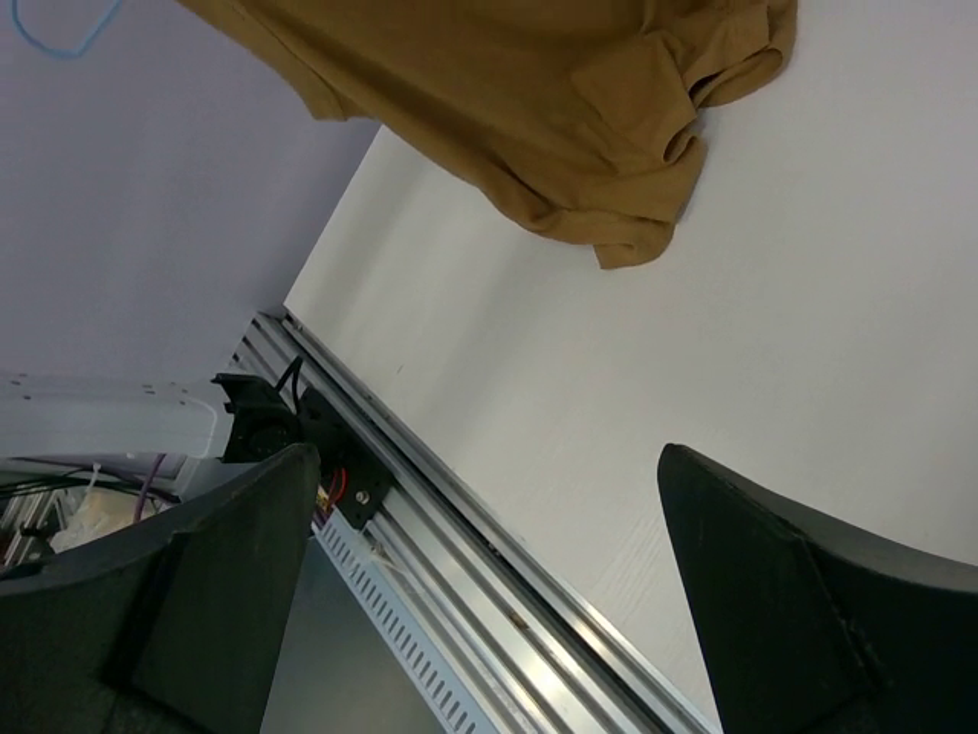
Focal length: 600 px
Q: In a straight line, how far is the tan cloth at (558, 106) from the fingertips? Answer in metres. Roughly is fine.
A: Around 0.44 m
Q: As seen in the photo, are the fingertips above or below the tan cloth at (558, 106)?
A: Below
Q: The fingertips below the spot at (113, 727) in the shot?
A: No
